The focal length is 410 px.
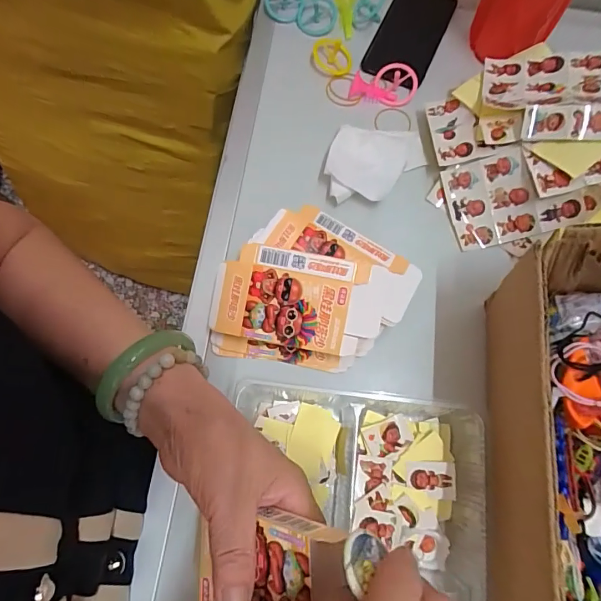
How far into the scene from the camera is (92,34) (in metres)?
0.505

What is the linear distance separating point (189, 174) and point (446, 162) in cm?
43.8

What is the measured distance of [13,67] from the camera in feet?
1.915

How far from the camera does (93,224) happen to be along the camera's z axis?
2.907 feet

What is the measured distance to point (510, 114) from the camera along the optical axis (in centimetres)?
41.1

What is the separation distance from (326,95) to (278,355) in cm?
31.4

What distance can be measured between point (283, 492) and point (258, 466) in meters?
0.023

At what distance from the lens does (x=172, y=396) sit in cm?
24.9

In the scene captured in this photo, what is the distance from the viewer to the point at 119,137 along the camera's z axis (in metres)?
0.662

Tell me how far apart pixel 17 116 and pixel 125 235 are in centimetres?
28.6

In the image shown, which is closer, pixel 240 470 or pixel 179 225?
pixel 240 470

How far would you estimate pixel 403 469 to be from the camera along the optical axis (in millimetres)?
350

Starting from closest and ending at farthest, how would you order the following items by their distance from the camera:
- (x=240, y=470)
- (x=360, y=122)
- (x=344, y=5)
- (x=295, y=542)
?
1. (x=295, y=542)
2. (x=240, y=470)
3. (x=360, y=122)
4. (x=344, y=5)

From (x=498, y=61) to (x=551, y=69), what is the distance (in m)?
0.053

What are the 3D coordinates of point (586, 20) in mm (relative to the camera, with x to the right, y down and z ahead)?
(372, -364, 532)

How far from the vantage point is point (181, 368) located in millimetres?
266

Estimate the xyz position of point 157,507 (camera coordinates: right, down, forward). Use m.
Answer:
(-0.125, 0.180, 0.356)

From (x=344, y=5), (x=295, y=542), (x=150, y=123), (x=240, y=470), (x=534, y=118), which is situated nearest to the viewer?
(x=295, y=542)

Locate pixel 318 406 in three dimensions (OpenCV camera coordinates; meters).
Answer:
(0.016, 0.096, 0.372)

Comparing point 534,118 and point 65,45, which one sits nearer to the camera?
point 534,118

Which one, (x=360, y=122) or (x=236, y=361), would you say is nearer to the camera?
(x=236, y=361)

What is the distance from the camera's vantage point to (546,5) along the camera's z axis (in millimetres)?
423

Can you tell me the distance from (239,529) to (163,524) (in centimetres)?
19.3
